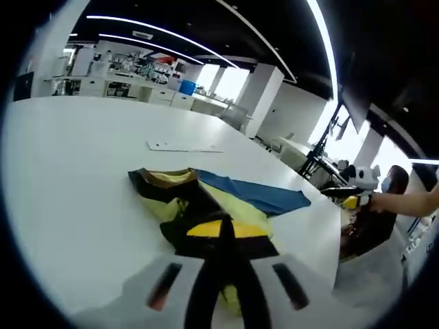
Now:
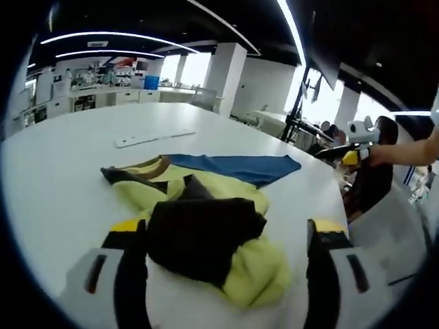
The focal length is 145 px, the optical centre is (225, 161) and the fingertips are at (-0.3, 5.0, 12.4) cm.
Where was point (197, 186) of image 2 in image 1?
[218, 206]
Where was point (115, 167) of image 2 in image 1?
[146, 169]
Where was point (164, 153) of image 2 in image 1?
[193, 167]
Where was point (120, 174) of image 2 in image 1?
[148, 178]
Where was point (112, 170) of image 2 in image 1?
[141, 172]
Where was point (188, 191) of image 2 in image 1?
[209, 208]
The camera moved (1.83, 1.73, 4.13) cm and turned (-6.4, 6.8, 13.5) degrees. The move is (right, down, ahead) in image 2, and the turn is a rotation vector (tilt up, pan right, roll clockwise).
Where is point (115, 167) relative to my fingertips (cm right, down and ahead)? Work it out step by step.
In image 1: (146, 169)
Lens distortion: too large to triangulate
Depth by eye ~ 21.7 cm
Right of the camera ~ -20.8 cm
Down from the camera ~ 1.1 cm
From the fingertips = (right, down, depth) - fingertips = (-20.8, 1.1, 21.7) - (-0.3, 5.0, 12.4) = (-20.5, -3.9, 9.3) cm
Would the fingertips close on that exact spot? no
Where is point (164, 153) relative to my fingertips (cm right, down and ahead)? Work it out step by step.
In image 1: (193, 167)
Lens distortion: too large to triangulate
Depth by eye ~ 33.8 cm
Right of the camera ~ -15.0 cm
Down from the camera ~ -2.0 cm
From the fingertips = (right, down, depth) - fingertips = (-15.0, -2.0, 33.8) - (-0.3, 5.0, 12.4) = (-14.7, -7.0, 21.4) cm
Would the fingertips close on that exact spot? no
